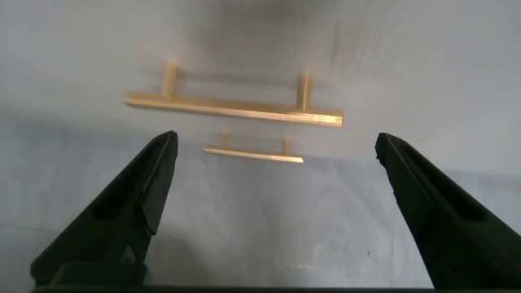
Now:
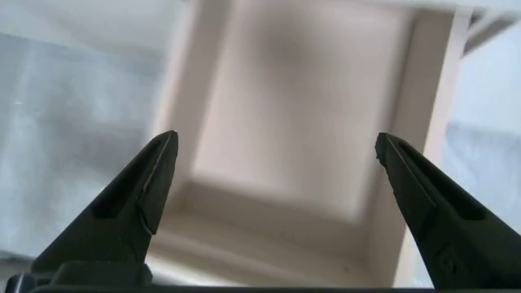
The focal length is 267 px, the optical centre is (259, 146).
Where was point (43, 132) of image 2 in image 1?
out of view
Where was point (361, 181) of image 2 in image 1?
out of view
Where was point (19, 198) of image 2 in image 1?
out of view
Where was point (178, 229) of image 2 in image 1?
out of view
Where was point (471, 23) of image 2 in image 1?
out of view
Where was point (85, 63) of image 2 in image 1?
out of view
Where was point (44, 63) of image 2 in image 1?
out of view
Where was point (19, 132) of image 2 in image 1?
out of view
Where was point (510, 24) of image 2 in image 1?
out of view
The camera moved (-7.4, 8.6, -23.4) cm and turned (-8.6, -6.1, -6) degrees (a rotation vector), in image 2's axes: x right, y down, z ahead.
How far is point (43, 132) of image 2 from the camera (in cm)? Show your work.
Match in image 1: out of view, so can't triangulate
Estimated depth ≈ 97.3 cm
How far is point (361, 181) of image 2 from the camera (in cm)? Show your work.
Match in image 1: out of view, so can't triangulate
Estimated depth ≈ 43.2 cm
